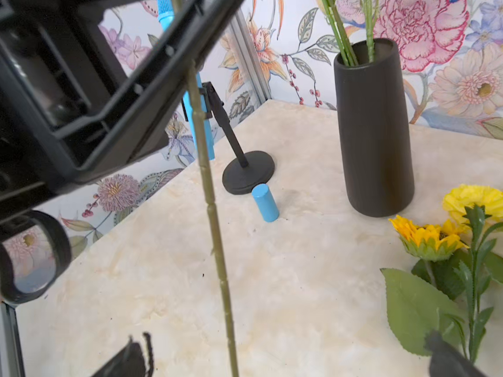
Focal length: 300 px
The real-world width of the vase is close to 0.08 metres.
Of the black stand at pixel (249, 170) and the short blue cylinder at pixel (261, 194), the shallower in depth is the short blue cylinder.
